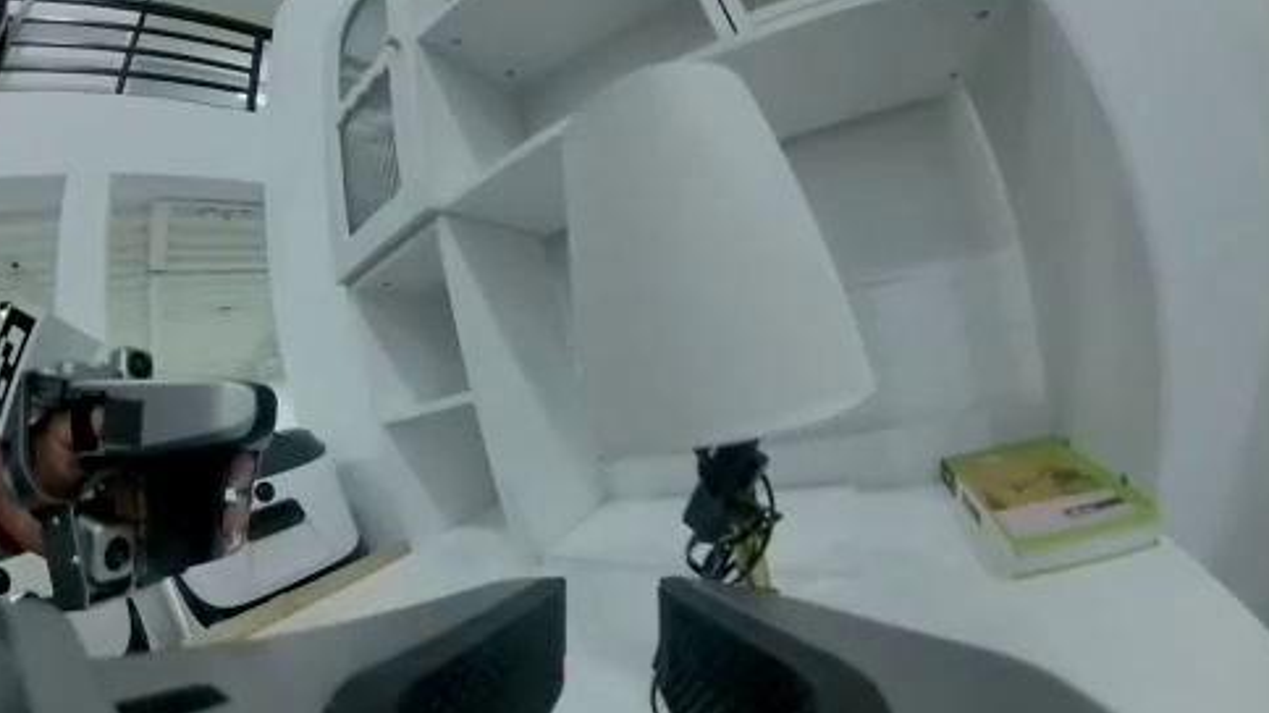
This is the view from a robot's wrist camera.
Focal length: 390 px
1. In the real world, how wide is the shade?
0.113 metres
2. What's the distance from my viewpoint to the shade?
0.146 metres
